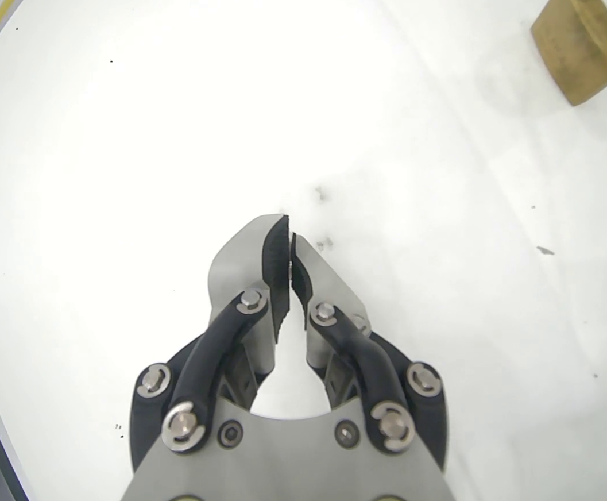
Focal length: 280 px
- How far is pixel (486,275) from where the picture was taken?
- Maybe 13 centimeters.
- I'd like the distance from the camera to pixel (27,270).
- I'd estimate 23 centimeters.
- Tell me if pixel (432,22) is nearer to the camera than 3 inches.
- no
